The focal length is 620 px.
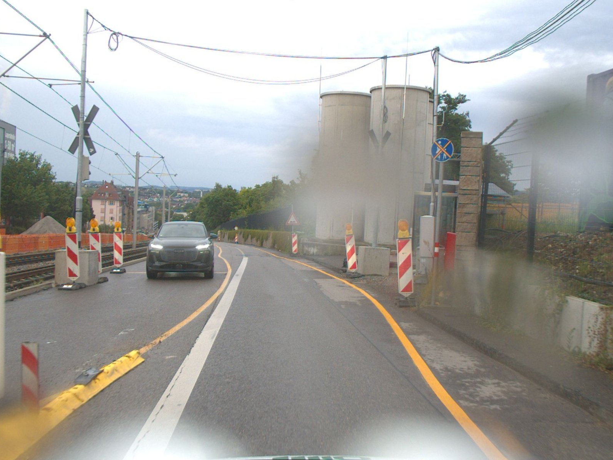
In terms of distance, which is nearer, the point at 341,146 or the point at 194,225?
the point at 194,225

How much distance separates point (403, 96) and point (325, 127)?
17.8 feet

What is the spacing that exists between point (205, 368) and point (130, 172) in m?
44.9

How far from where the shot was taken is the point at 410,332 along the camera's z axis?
9.26 m

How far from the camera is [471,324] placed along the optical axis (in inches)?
370

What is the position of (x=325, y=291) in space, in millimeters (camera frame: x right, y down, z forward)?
(456, 1400, 14874)

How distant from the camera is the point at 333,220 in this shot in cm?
3584

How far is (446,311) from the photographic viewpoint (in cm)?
1065

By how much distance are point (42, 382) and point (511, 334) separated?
20.3 ft

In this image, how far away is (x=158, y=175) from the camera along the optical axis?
49843 mm

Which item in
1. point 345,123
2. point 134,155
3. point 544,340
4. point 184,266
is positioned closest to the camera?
point 544,340

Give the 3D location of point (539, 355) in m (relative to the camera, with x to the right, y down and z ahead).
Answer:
(2.68, 1.37, 7.20)

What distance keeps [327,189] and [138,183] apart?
66.3 ft

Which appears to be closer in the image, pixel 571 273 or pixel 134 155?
pixel 571 273

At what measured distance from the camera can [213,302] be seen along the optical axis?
12517 mm

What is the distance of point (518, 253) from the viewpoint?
10866 mm

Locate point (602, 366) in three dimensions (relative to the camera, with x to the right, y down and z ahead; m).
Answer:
(3.15, 1.39, 6.71)

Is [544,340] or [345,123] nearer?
[544,340]

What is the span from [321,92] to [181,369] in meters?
31.6

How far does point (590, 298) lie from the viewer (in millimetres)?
7481

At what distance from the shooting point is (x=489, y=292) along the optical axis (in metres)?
10.3

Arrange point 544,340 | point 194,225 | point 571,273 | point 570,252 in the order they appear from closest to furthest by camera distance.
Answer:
point 544,340 < point 571,273 < point 570,252 < point 194,225

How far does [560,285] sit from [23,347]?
6.78m
